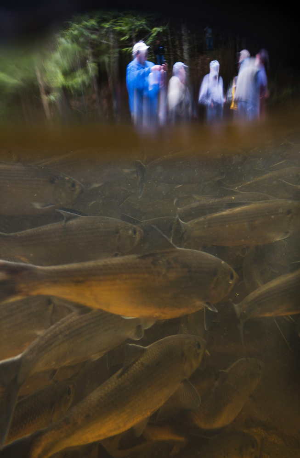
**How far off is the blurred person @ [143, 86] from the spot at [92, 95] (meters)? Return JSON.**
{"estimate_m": 0.91}

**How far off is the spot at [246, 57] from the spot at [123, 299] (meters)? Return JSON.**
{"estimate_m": 4.73}

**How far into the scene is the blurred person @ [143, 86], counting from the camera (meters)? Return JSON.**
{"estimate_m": 4.54}

